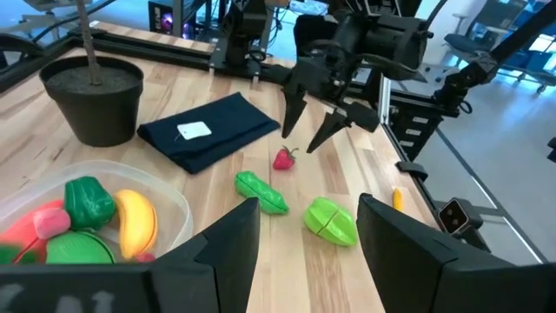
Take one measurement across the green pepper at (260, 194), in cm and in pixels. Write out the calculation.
Actual span ≈ 8.7 cm
Endpoints: (236, 175), (285, 213)
Apparent span = √((285 − 236)² + (213 − 175)²) = 62 px
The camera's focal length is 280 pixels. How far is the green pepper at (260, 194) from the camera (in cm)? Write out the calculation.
Distance from the camera = focal length × actual span / apparent span = 280 × 8.7 / 62 = 39.3 cm
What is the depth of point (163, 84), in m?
0.598
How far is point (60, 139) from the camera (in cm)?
41.0
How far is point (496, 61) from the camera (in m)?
0.683
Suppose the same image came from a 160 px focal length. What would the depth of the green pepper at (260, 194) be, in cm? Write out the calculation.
Distance from the camera = focal length × actual span / apparent span = 160 × 8.7 / 62 = 22.5 cm
